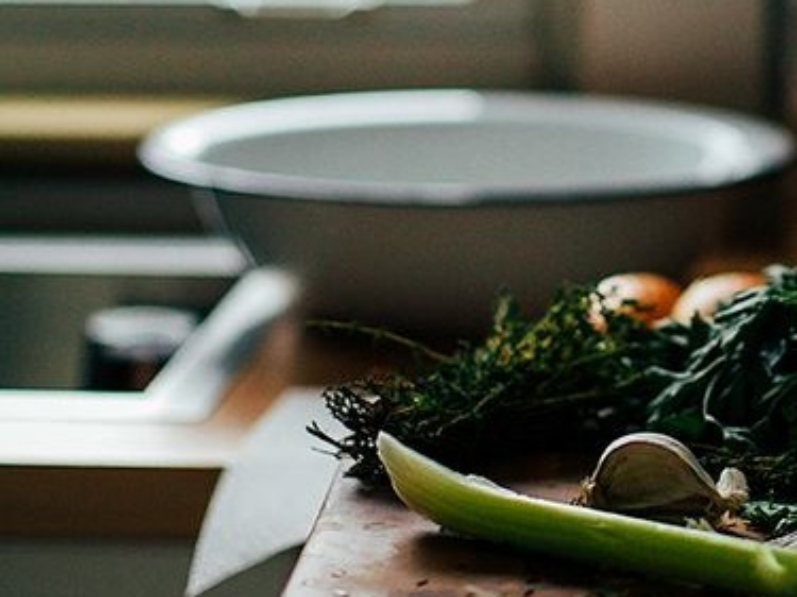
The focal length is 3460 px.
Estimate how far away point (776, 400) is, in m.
1.390
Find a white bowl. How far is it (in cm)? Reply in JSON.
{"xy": [460, 192], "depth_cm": 172.6}
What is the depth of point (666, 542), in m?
1.256
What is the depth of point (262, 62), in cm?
216.5
